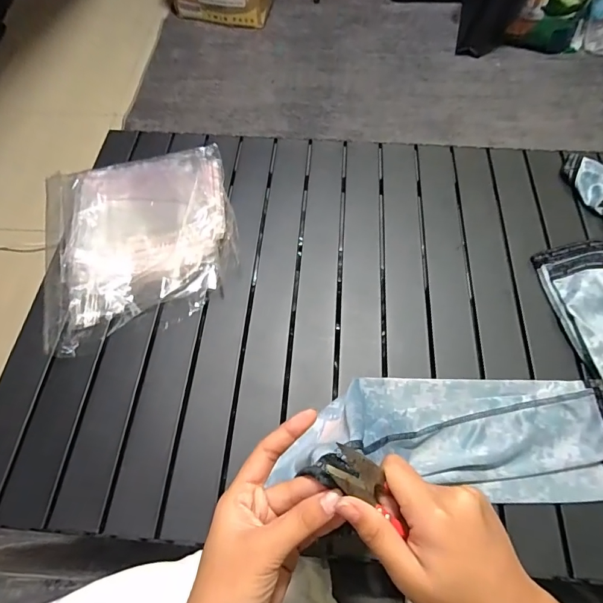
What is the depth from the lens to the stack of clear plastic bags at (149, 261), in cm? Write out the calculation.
Opposite edges: (74, 172), (74, 355)
Real size parallel to the image plane ≈ 25.8 cm
Size in pixels = 355 − 172 = 183 px
Focal length ≈ 400 px
Distance from the camera = focal length × real size / size in pixels = 400 × 25.8 / 183 = 56.4 cm
